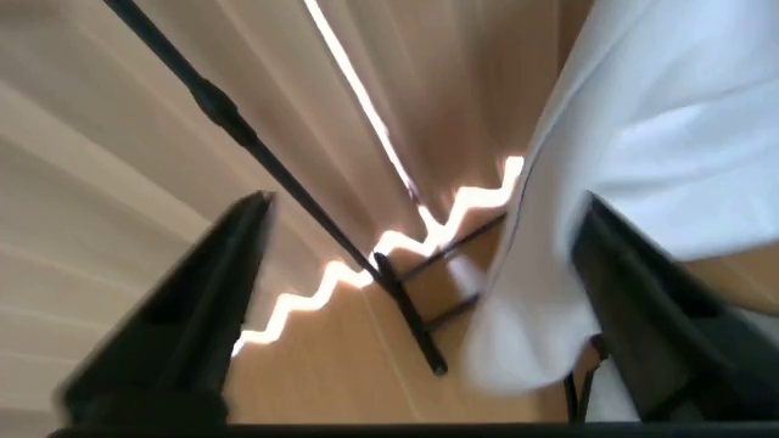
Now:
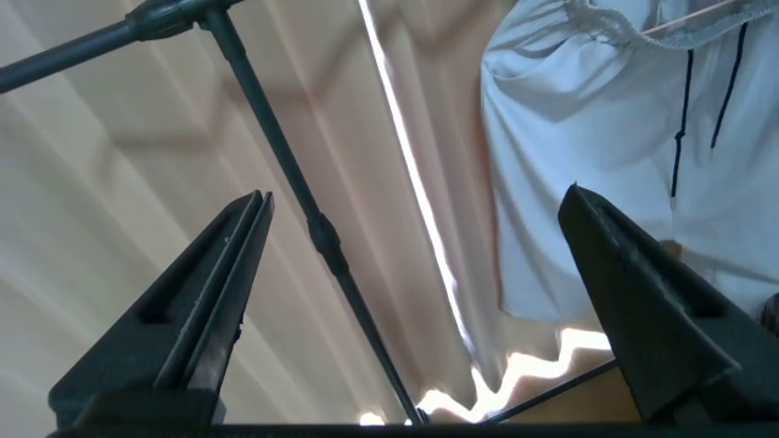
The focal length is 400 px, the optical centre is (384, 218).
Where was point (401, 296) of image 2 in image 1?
[334, 152]
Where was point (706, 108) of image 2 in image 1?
out of view
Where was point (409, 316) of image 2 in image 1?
[348, 171]
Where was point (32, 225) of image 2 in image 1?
out of view
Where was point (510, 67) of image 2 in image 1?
out of view
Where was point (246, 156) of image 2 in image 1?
[92, 15]
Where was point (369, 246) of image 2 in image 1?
[284, 105]
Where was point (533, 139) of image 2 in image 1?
out of view
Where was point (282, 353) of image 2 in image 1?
hidden
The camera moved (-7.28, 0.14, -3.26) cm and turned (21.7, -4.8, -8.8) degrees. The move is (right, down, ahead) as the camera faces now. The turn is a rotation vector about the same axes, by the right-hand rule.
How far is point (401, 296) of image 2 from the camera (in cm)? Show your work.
Same point in image 1: (334, 152)
Lens distortion: small
Corrected for the turn = (334, 152) rotated by (-21.7, 4.8, 8.8) degrees = (367, 300)
Disparity in x = 367 - 401 = -34 px
Pixels from centre = 367 - 384 = -17 px
Depth = (focal length * move right - pixels from centre * move ahead) / disparity = (400 * (-7.28) - (-17) * (-3.26)) / (-34) = (-2912 - 55.42) / (-34) = -2967.42 / (-34) = 87.3 cm
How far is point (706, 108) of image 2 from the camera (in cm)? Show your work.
Same point in image 1: out of view, so can't triangulate
Estimated depth: about 47.1 cm
